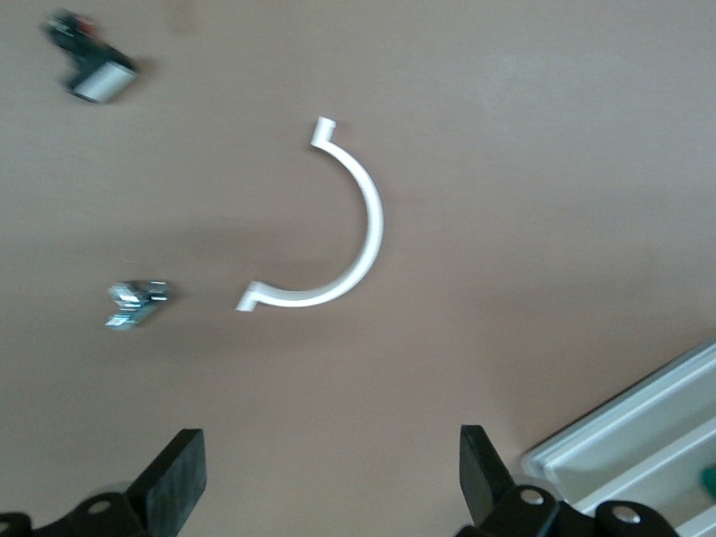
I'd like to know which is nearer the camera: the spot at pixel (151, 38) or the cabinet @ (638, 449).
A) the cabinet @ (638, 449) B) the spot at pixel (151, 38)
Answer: B
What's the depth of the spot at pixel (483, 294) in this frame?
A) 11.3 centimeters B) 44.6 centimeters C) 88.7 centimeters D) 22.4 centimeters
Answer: B
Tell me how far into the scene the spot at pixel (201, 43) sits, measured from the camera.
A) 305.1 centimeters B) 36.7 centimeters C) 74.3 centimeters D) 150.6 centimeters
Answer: B
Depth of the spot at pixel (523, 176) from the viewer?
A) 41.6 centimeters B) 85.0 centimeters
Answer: A
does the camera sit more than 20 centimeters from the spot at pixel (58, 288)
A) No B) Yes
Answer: B
